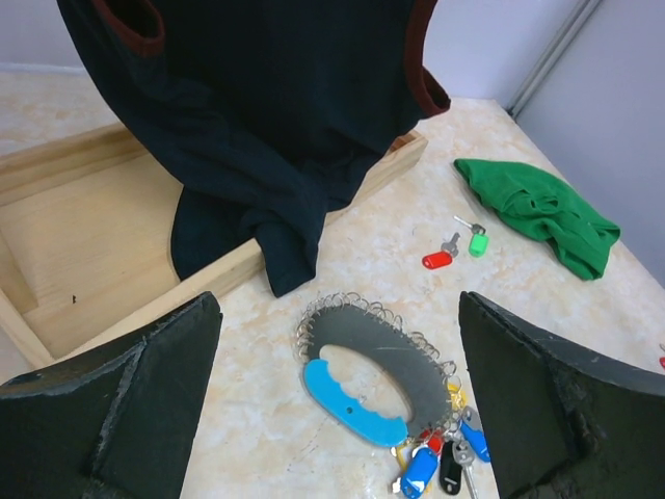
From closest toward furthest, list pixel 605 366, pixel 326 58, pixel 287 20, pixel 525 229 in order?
pixel 605 366
pixel 287 20
pixel 326 58
pixel 525 229

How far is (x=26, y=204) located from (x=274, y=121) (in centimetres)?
27.3

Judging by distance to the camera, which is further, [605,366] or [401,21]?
[401,21]

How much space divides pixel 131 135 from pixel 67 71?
204mm

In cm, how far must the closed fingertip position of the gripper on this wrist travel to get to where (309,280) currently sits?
29.9

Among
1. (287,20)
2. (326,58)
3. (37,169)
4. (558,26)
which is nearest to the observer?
(287,20)

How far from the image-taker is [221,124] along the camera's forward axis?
1.364ft

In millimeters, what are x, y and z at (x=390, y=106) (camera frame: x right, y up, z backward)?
(54, 147, -415)

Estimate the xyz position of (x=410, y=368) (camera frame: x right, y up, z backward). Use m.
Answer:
(0.079, -0.128, -0.440)

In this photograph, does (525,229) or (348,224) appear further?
(525,229)

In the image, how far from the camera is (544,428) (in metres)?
0.086

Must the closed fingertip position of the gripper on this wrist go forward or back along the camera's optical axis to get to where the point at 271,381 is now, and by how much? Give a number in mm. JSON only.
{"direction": "forward", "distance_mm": 240}

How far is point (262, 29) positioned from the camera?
1.041ft

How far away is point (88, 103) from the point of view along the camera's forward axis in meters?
0.543

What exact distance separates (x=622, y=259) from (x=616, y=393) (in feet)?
2.510

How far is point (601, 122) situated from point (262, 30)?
754mm

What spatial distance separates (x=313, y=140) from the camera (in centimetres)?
44.3

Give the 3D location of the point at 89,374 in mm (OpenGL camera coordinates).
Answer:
(-47, -24, -76)

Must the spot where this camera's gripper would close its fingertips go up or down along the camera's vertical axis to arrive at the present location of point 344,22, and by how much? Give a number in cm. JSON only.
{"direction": "up", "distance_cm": 20.2}

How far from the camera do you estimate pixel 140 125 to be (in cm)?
37.2

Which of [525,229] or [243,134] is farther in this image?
[525,229]

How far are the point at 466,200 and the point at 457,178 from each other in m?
0.052

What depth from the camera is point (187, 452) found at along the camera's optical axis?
0.386 feet

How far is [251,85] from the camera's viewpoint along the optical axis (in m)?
0.381

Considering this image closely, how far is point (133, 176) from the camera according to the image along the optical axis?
482 millimetres

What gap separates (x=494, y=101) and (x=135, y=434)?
3.278 ft

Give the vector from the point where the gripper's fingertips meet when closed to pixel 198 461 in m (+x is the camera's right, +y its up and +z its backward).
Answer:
(-0.115, -0.154, -0.182)
